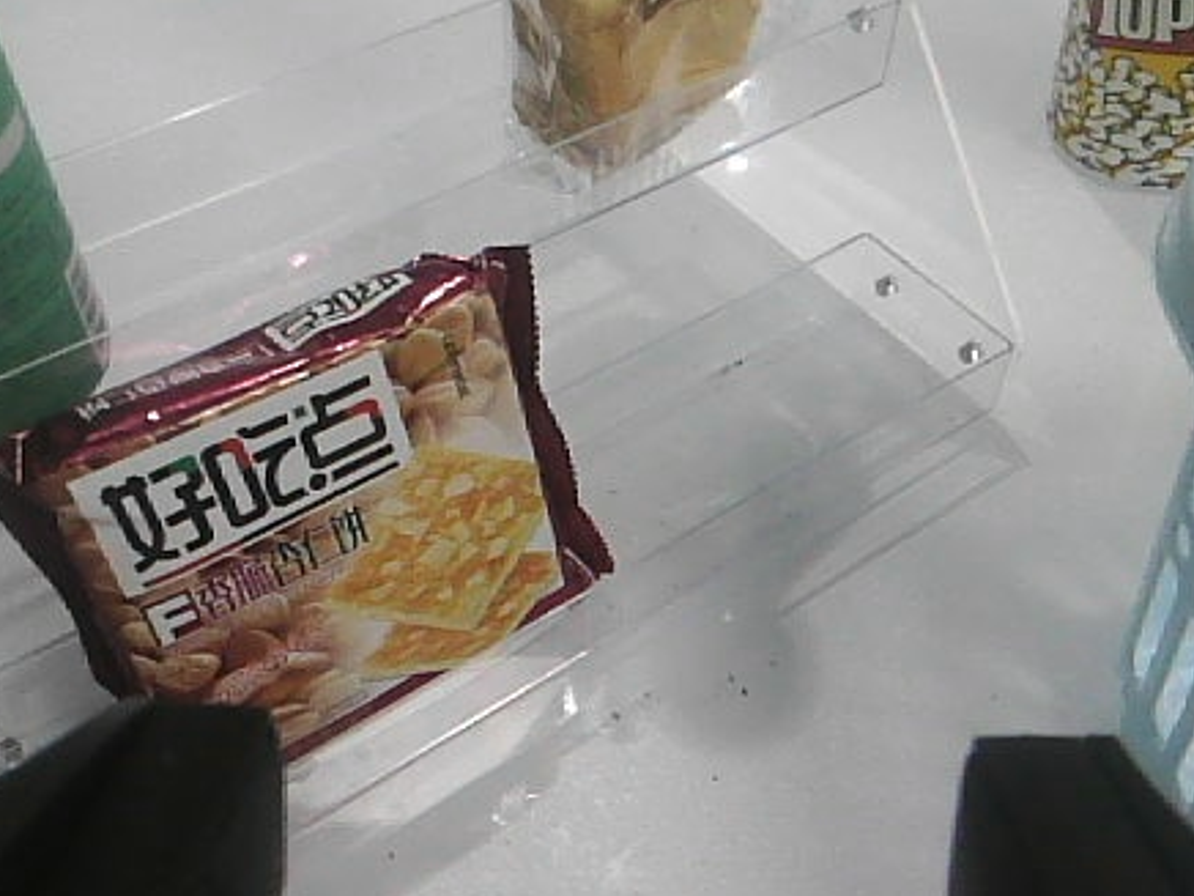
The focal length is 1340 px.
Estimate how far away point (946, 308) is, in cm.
53.3
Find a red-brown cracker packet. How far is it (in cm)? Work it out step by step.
Pixel: (319, 513)
Opposite edges: (78, 627), (552, 419)
Apparent size = √((552 − 78)² + (627 − 419)²) = 518 px
Real size ≈ 13.7 cm
Distance = focal length × real size / apparent size = 1340 × 13.7 / 518 = 35.4 cm
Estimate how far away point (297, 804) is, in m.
0.39
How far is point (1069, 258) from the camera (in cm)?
55.2
